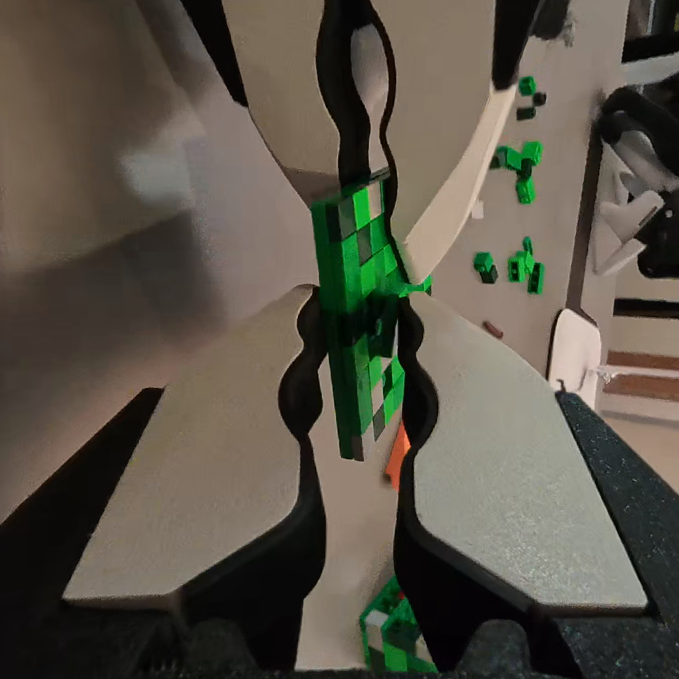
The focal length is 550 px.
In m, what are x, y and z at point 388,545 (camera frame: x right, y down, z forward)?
(0.027, 0.107, 0.286)

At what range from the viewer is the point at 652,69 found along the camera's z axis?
6.991ft

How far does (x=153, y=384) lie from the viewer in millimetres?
170

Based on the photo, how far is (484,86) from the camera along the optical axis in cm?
10.9

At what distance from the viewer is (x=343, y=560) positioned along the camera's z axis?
25.4cm

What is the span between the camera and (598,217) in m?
0.554

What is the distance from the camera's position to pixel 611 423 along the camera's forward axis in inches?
141.38

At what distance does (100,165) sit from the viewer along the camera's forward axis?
0.498 ft

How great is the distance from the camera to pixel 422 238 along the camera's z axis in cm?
13.4

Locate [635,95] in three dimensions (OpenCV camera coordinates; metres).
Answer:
(0.274, -0.225, 0.489)

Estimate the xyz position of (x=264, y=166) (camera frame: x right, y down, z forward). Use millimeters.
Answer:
(-26, -62, 197)

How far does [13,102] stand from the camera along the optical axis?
5.28 inches
